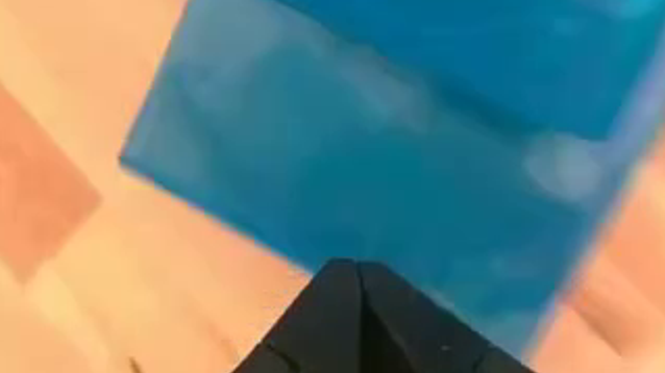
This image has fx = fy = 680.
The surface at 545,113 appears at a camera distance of 8 inches.
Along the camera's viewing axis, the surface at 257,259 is 9 inches out.
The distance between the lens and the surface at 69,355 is 9 inches.
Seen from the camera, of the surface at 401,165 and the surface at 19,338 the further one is the surface at 19,338.
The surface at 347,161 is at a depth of 8 inches.
